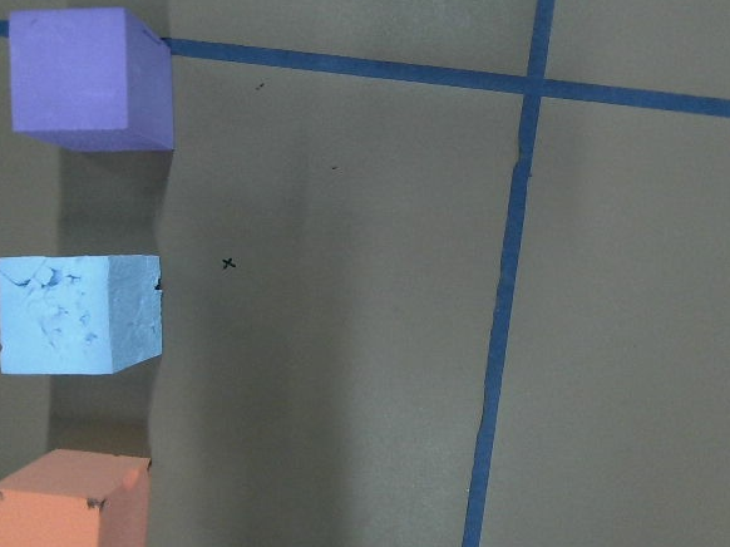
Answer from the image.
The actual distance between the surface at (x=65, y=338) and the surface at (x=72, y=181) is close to 10.8 cm.
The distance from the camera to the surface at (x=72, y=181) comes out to 35.3 cm.
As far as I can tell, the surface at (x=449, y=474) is 34.7 cm from the camera.
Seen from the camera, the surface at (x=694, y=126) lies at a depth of 33.2 cm.
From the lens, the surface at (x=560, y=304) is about 34.0 cm away.
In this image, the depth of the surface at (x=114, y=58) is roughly 28.8 cm.
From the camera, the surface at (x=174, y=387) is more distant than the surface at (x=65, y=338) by 5.9 cm.
